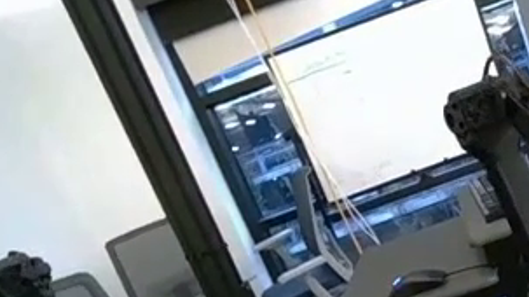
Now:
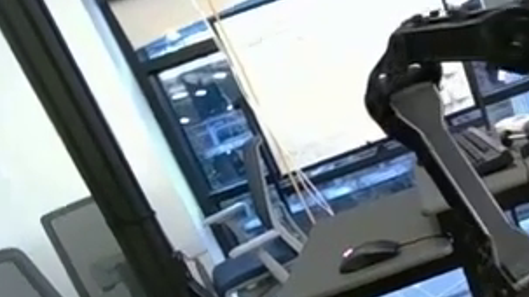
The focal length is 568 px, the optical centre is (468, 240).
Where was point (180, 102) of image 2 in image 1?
[232, 131]
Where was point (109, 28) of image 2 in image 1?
[172, 66]
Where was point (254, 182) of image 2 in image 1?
[302, 209]
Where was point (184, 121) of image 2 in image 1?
[235, 149]
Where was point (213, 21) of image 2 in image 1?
[268, 57]
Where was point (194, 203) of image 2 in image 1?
[245, 229]
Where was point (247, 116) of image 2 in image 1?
[296, 146]
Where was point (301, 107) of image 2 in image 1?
[348, 137]
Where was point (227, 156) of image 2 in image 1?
[274, 182]
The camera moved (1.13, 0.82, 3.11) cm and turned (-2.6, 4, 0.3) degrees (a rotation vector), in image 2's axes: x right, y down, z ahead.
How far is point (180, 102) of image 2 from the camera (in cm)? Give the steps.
Match in image 1: (232, 131)
Lens distortion: small
Corrected for the turn = (232, 131) rotated by (2.6, -4, -0.3) degrees = (181, 101)
Disparity in x = 181 − 180 = 1 px, too small to triangulate
Estimated depth ≈ 338.8 cm
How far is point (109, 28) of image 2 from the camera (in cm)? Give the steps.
Match in image 1: (172, 66)
Lens distortion: too large to triangulate
Estimated depth ≈ 325.9 cm
